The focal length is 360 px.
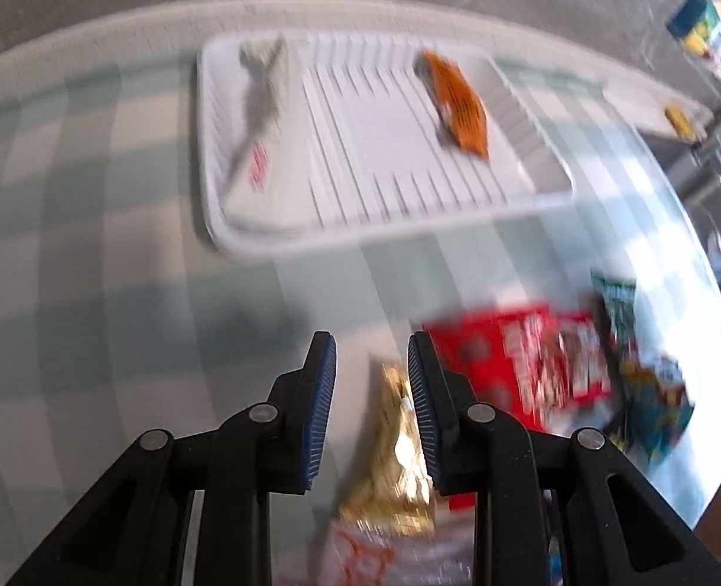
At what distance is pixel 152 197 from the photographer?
233mm

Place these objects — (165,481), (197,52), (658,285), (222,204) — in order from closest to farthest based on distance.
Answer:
(165,481) < (222,204) < (197,52) < (658,285)

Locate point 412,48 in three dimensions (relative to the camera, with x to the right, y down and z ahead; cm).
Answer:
(5.6, -26.3, 32.7)

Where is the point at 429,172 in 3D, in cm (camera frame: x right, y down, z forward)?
(6.0, -10.4, 30.1)

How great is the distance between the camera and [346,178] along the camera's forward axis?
0.28 meters

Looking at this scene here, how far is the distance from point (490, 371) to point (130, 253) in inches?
9.78

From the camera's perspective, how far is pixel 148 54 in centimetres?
24.3

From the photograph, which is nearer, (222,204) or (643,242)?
(222,204)

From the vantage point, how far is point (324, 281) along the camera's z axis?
24.5 centimetres

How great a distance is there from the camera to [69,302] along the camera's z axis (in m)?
0.19

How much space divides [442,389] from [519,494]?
1.51 inches

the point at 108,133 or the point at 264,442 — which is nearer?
the point at 264,442

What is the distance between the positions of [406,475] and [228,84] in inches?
13.31

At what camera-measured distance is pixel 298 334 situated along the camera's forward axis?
22.9 cm

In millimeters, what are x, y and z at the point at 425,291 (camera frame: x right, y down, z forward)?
(46, -1, 260)

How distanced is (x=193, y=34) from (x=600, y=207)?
18.70 inches

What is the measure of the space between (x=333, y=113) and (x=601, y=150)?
1.258ft

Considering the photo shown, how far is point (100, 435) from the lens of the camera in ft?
0.56

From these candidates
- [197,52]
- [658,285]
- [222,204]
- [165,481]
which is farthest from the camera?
[658,285]

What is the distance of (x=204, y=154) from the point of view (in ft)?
0.72

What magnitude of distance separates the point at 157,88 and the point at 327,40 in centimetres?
17.4

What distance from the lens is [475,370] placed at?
21.0cm
